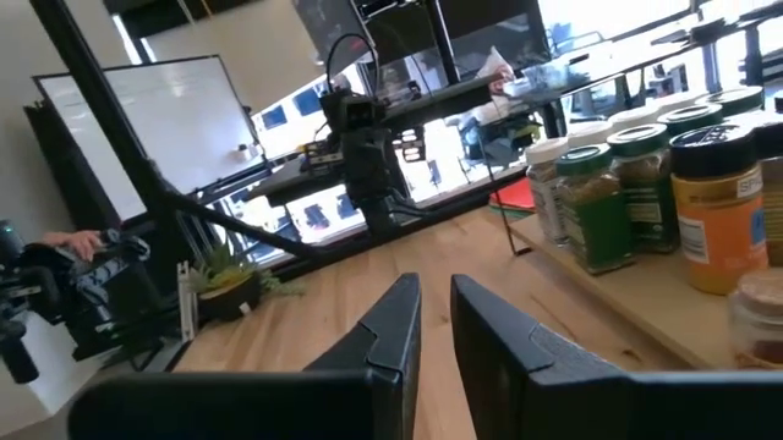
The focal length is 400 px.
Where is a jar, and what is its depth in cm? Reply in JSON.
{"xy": [596, 220], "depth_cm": 35.6}
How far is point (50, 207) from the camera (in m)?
2.141
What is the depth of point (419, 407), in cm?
34.7
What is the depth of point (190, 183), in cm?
245.9
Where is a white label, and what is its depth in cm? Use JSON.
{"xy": [691, 226], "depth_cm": 28.4}
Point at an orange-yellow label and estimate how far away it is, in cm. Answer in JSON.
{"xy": [722, 230], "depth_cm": 27.1}
